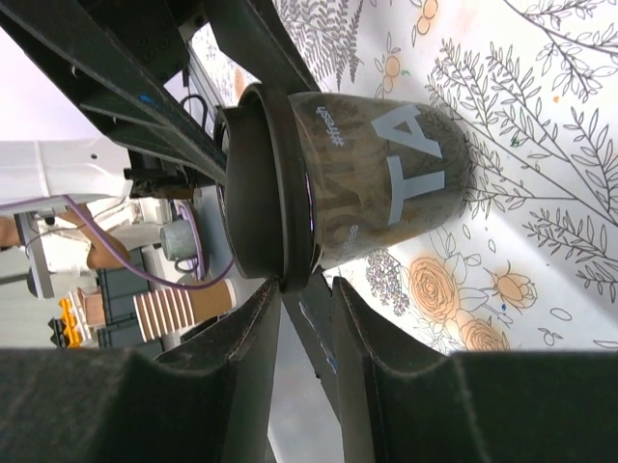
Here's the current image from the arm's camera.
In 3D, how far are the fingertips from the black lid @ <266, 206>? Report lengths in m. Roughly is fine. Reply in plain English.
The distance separating the black lid @ <266, 206> from the fingertips is 0.04 m.
